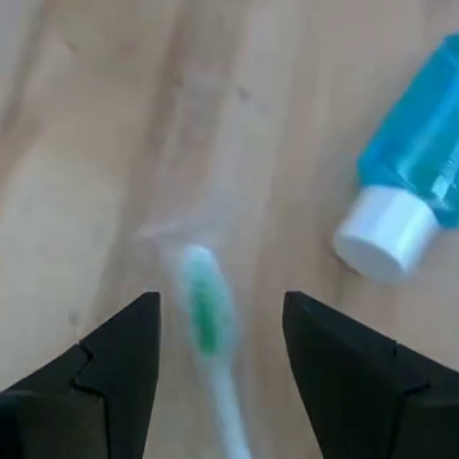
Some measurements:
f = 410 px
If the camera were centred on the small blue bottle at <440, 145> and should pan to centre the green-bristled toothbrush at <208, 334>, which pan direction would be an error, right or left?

right

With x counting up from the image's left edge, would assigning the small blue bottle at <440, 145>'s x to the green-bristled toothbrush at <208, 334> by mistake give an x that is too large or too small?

too large

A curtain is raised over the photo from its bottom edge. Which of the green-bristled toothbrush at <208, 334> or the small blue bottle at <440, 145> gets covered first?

the green-bristled toothbrush

